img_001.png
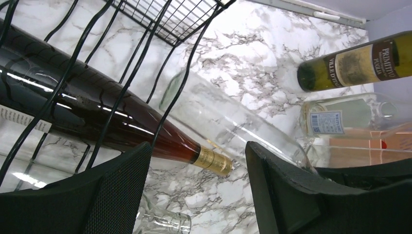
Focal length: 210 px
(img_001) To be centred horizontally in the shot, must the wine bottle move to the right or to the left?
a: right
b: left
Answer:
b
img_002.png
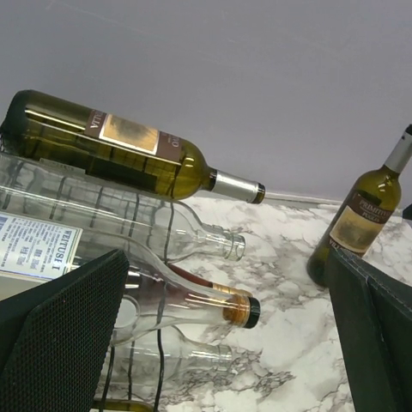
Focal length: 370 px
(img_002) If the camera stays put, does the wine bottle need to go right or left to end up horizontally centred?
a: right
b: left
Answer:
a
